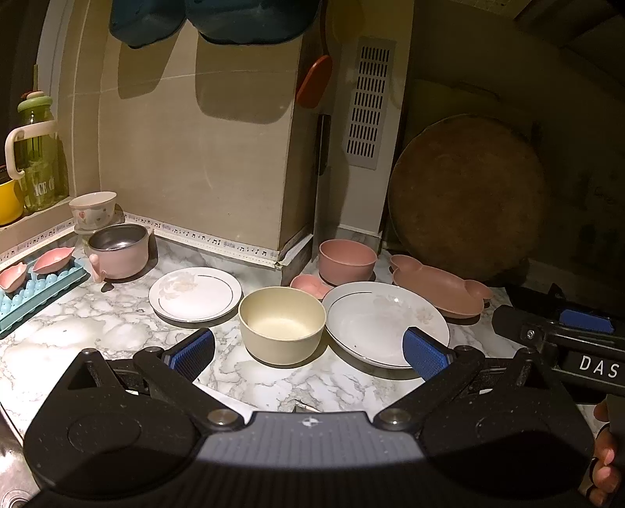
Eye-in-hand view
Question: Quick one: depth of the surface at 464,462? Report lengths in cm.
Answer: roughly 4.1 cm

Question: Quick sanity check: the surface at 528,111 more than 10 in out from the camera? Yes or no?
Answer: yes

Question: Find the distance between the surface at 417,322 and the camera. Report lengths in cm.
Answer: roughly 46.2 cm

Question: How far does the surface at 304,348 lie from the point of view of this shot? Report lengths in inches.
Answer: roughly 13.4 in

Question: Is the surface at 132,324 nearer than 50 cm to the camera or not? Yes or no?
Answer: yes

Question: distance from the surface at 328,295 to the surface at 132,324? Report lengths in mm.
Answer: roughly 305 mm

